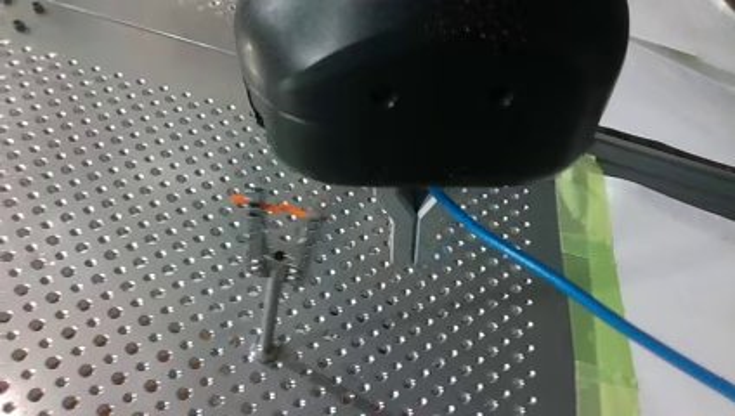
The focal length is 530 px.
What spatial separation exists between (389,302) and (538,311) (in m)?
0.122

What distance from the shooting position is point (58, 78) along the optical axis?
44.9 centimetres

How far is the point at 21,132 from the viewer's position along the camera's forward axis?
1.337 feet

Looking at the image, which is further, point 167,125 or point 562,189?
point 562,189

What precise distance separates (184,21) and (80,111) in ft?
0.487

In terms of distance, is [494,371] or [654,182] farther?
[654,182]

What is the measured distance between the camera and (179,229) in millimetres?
391

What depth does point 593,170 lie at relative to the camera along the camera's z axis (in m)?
0.525

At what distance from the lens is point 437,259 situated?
42.8 cm

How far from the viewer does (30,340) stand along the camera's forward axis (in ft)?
1.064

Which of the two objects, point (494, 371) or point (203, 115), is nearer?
point (494, 371)

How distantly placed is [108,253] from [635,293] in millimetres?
421

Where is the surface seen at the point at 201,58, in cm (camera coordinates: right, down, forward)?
(-16.2, -15.7, 49.8)

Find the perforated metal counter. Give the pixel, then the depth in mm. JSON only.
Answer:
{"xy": [104, 156], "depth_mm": 415}

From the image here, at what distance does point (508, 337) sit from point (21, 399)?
1.058 feet

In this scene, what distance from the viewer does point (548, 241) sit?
0.465 meters

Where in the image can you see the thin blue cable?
[555,278]

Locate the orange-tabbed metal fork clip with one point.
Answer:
(278, 257)

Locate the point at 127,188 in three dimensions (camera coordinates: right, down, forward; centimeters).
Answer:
(-18.7, -2.8, 40.1)

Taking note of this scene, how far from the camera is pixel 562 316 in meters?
0.424
